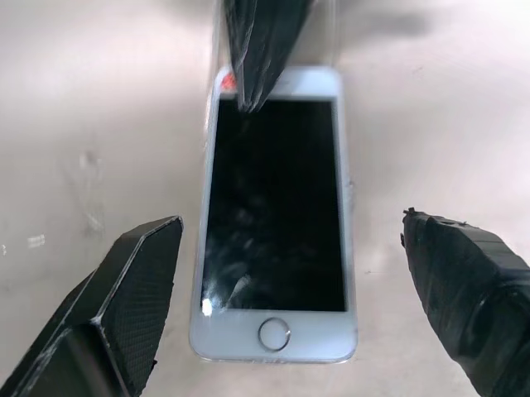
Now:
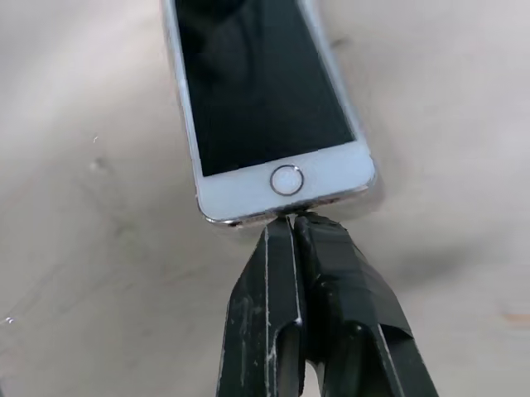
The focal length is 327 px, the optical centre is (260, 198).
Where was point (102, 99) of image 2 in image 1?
[111, 98]
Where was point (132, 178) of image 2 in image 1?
[116, 186]
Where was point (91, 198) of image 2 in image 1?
[70, 189]
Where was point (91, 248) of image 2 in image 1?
[55, 238]
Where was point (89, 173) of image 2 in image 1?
[76, 165]
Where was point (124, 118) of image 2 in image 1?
[127, 126]
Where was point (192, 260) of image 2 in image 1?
hidden
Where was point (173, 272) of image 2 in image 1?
hidden
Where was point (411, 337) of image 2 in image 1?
on the gripper
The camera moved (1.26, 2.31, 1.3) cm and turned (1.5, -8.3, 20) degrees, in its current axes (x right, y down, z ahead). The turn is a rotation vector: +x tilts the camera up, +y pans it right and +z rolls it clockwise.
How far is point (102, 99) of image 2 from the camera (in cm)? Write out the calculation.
Match in image 1: (111, 98)
Lens distortion: small
Corrected for the turn = (111, 98) rotated by (-1.5, 8.3, -20) degrees = (143, 158)
Parallax in y = 158 − 99 = 59 px
Pixels from centre = 158 − 198 = -40 px
Depth = (focal length × move down − pixels from centre × move ahead) / parallax = (327 × 2.31 − (-40) × 1.3) / 59 = (755.37 − (-52)) / 59 = 807.37 / 59 = 13.7 cm
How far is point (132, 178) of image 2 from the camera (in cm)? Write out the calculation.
Match in image 1: (116, 186)
Lens distortion: small
Corrected for the turn = (116, 186) rotated by (-1.5, 8.3, -20) degrees = (174, 234)
Parallax in y = 234 − 178 = 56 px
Pixels from centre = 234 − 198 = 36 px
Depth = (focal length × move down − pixels from centre × move ahead) / parallax = (327 × 2.31 − 36 × 1.3) / 56 = (755.37 − 46.8) / 56 = 708.57 / 56 = 12.7 cm
